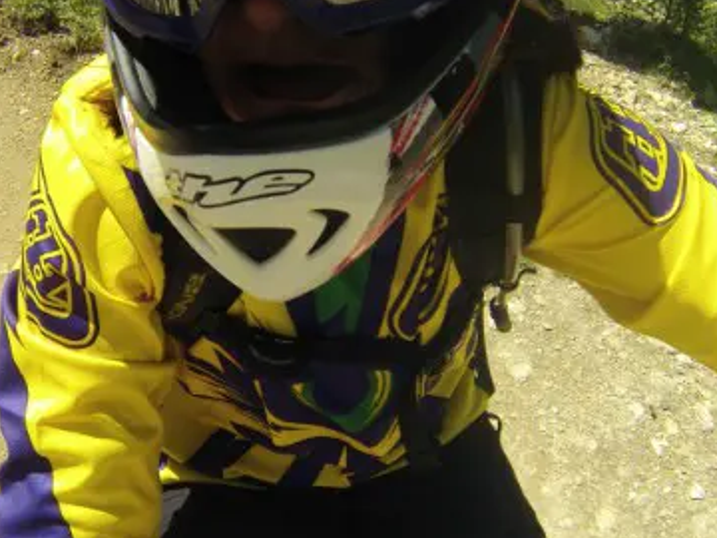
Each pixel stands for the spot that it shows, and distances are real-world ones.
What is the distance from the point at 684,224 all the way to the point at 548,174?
0.85 ft

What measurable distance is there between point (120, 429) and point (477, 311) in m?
0.81

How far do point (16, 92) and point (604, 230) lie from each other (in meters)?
4.81

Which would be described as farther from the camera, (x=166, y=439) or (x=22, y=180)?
(x=22, y=180)

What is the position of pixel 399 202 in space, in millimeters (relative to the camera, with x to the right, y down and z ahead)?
(63, -105, 1502)

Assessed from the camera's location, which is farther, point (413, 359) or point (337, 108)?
point (413, 359)

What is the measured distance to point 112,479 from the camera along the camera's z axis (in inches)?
61.2

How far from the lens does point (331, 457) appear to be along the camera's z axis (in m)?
1.98

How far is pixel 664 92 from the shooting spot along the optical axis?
27.9 ft

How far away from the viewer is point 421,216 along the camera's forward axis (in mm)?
1764

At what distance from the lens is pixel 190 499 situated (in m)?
2.08

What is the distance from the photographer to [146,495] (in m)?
1.61

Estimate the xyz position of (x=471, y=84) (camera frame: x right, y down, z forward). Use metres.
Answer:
(0.17, -0.28, 1.47)

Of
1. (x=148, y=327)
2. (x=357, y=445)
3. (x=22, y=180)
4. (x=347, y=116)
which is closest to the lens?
(x=347, y=116)

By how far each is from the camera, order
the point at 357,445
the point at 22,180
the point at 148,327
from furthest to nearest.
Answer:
the point at 22,180
the point at 357,445
the point at 148,327

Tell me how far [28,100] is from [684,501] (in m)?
4.23

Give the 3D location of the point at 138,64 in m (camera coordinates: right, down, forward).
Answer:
(-0.33, -0.31, 1.43)

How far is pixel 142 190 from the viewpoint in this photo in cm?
154

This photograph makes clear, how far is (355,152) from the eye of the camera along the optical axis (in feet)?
4.44

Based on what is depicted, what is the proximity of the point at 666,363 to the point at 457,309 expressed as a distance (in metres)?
2.84

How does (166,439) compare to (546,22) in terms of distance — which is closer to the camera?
(546,22)

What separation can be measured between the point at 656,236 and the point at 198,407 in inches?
37.8

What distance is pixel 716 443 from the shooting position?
4016 mm
